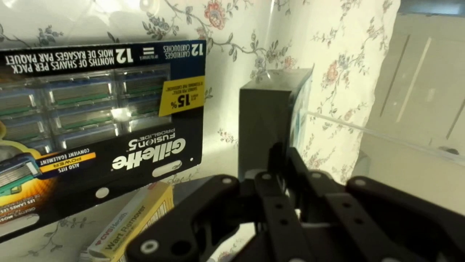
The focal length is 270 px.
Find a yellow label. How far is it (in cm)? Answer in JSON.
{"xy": [183, 94], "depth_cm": 23.1}
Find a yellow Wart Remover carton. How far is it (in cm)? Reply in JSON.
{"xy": [150, 203], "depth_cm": 24.4}
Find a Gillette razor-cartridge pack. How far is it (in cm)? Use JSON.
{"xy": [102, 102], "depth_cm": 18.8}
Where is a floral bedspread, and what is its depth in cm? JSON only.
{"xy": [263, 35], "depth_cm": 28.3}
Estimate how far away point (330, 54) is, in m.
0.38
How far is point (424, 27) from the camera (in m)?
1.49
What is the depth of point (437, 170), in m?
1.54
